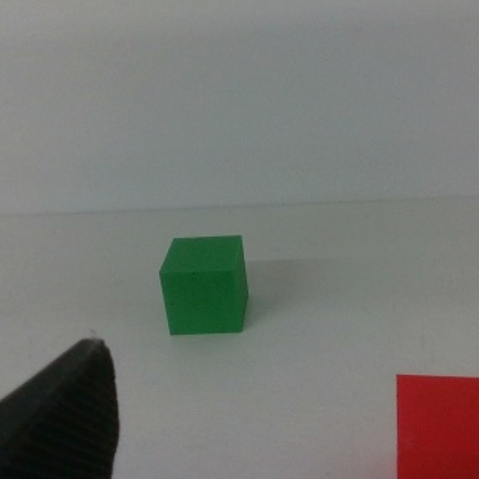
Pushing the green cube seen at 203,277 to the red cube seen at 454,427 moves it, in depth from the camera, closer
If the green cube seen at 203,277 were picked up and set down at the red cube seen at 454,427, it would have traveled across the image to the right.
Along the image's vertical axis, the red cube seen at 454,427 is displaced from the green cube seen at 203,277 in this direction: down.
